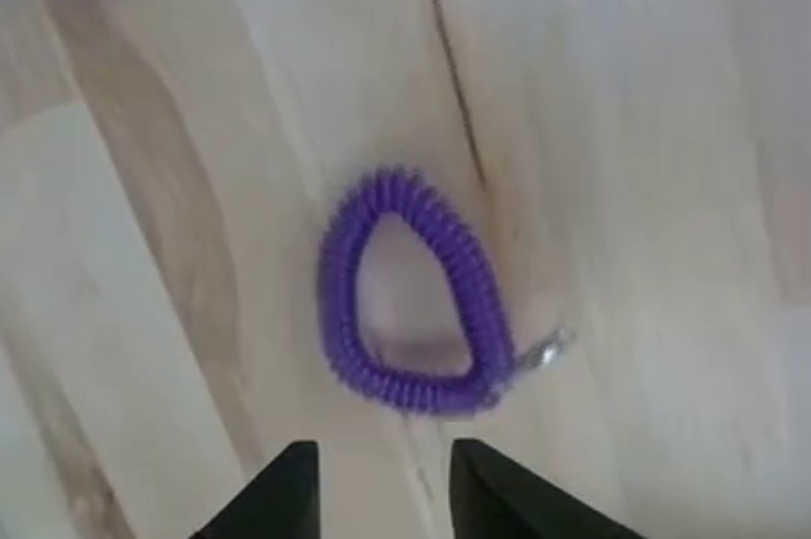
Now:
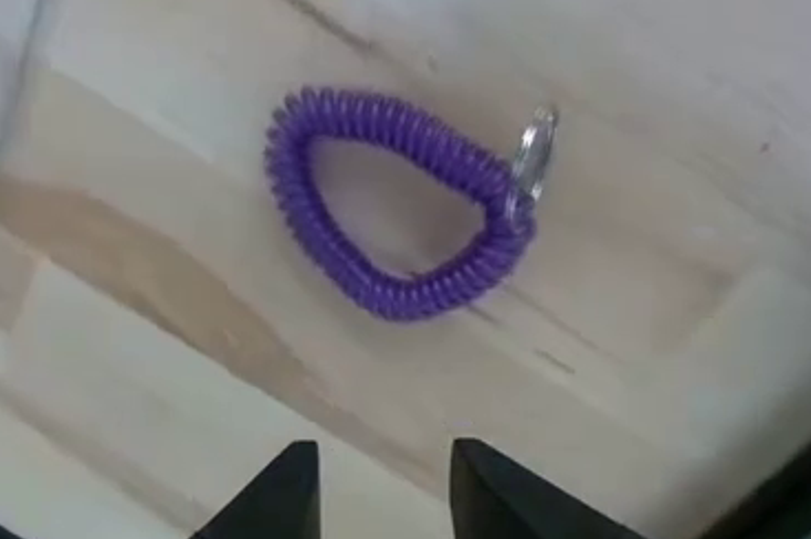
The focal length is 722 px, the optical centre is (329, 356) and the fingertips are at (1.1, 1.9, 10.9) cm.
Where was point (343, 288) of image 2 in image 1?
[324, 330]
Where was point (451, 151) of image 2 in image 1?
[483, 301]
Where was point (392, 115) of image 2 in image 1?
[460, 242]
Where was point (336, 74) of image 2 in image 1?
[450, 180]
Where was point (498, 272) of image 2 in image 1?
[445, 411]
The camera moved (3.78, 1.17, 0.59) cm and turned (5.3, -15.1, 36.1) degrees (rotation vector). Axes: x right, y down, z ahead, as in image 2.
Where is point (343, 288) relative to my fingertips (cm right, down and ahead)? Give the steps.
In image 1: (324, 330)
Lens distortion: small
With the camera's turn undone = (324, 330) rotated by (-5.3, 15.1, -36.1) degrees = (512, 342)
Shift in x = 512 − 343 = 169 px
Pixels from centre = 512 − 329 = 183 px
Depth = (focal length × move right − pixels from centre × move ahead) ÷ shift = (722 × 3.78 − 183 × 0.59) ÷ 169 = (2729.16 − 107.97) ÷ 169 = 2621.19 ÷ 169 = 15.5 cm
Right of the camera = (x − centre x) × depth ÷ focal length = (343 − 329) × 15.5 ÷ 722 = 0.3 cm
Down from the camera = (y − centre y) × depth ÷ focal length = (288 − 356) × 15.5 ÷ 722 = -1.5 cm
Offset = (right, down, depth) − fingertips = (0.3, -1.5, 15.5) − (1.1, 1.9, 10.9) = (-0.8, -3.4, 4.6) cm
Is that point where the fingertips would close? no
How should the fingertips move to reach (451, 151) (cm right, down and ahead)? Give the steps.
In image 1: (483, 301)
Lens distortion: small
With the camera's turn undone = (483, 301) rotated by (-5.3, 15.1, -36.1) degrees = (635, 214)
Shift in x = 635 − 451 = 184 px
Pixels from centre = 635 − 329 = 306 px
Depth = (focal length × move right − pixels from centre × move ahead) ÷ shift = (722 × 3.78 − 306 × 0.59) ÷ 184 = (2729.16 − 180.54) ÷ 184 = 2548.62 ÷ 184 = 13.9 cm
Right of the camera = (x − centre x) × depth ÷ focal length = (451 − 329) × 13.9 ÷ 722 = 2.3 cm
Down from the camera = (y − centre y) × depth ÷ focal length = (151 − 356) × 13.9 ÷ 722 = -3.9 cm
Offset = (right, down, depth) − fingertips = (2.3, -3.9, 13.9) − (1.1, 1.9, 10.9) = (1.2, -5.8, 3.0) cm
Is that point where the fingertips would close? no
